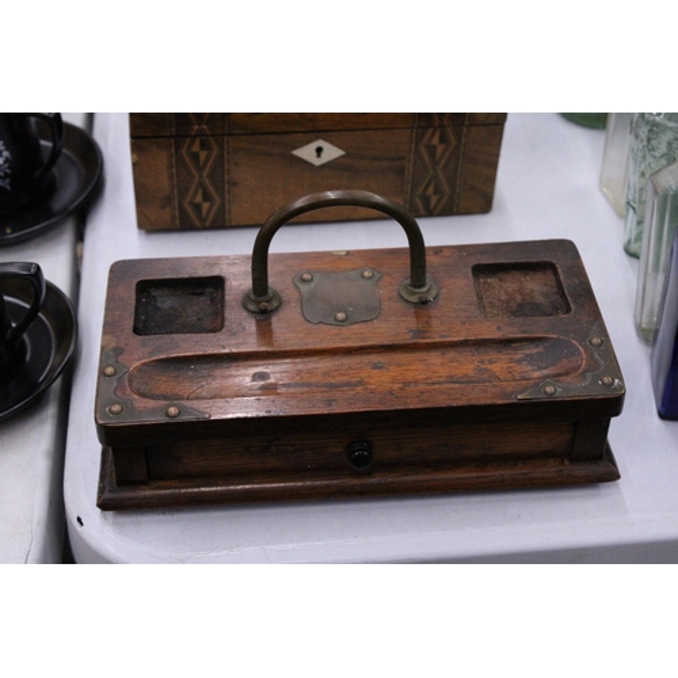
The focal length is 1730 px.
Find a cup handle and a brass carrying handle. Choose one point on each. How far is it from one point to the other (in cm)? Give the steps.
Cup handle: pixel (56, 140), depth ~ 115.0 cm
Brass carrying handle: pixel (335, 200), depth ~ 97.0 cm
Difference in the image plane ~ 19.4 cm
Depth difference = 115.0 - 97.0 = 18.0 cm
Distance = sqrt(difference in the image plane**2 + depth difference**2) = sqrt(19.4**2 + 18.0**2) = 26.5 cm
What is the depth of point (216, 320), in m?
1.023
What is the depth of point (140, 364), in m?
0.989
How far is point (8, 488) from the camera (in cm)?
102.7
